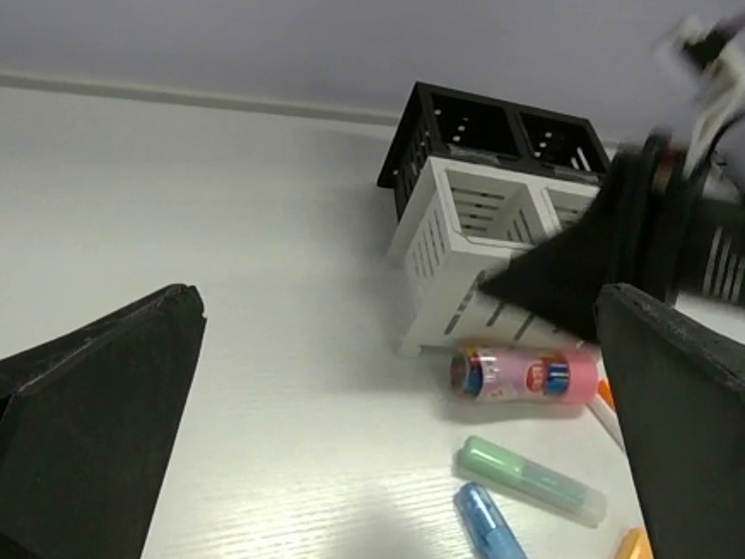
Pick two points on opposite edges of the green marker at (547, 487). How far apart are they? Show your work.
Physical size ~ 12.2 cm
Opposite edges: (462, 449), (606, 513)
Size in the image = sqrt((606 - 462)**2 + (513 - 449)**2) = 158 px
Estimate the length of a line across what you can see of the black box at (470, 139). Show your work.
Physical size ~ 20.3 cm
Opposite edges: (388, 153), (587, 120)
Size in the image = sqrt((587 - 388)**2 + (153 - 120)**2) = 202 px
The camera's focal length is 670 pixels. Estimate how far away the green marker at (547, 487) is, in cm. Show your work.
Distance = focal length * physical size / size in the image = 670 * 12.2 / 158 = 51.7 cm
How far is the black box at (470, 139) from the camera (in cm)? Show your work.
Distance = focal length * physical size / size in the image = 670 * 20.3 / 202 = 67.3 cm
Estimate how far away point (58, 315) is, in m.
0.473
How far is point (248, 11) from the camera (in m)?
0.687
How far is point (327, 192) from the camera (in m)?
0.663
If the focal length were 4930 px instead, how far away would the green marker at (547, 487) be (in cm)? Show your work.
Distance = focal length * physical size / size in the image = 4930 * 12.2 / 158 = 380.7 cm
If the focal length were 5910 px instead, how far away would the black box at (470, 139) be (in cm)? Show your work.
Distance = focal length * physical size / size in the image = 5910 * 20.3 / 202 = 593.9 cm
